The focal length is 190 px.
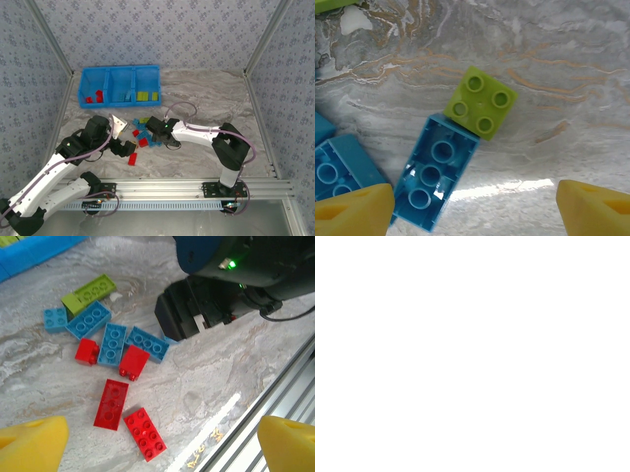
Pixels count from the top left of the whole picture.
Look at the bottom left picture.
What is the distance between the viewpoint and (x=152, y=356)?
290mm

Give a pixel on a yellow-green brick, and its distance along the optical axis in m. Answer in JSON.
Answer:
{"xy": [89, 293], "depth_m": 0.316}

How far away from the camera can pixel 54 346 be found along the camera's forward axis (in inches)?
11.41

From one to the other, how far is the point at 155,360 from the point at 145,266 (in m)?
0.190

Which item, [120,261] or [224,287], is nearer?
[224,287]

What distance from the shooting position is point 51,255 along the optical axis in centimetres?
31.0

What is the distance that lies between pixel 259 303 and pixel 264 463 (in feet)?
0.838

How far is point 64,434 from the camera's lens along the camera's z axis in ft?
0.297

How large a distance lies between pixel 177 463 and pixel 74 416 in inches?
6.31

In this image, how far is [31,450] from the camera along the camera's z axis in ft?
0.227

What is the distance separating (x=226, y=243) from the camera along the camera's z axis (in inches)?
3.70

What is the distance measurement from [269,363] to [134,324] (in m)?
0.254

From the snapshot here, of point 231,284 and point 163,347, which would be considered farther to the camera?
point 163,347

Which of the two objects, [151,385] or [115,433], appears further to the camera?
[151,385]

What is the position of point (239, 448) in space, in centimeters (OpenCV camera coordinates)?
(12.3, 14.5, 29.5)

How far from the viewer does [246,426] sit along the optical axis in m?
0.307

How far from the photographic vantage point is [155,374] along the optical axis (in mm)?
306

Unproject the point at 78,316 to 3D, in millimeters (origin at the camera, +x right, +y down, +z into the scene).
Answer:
(-121, -56, 288)
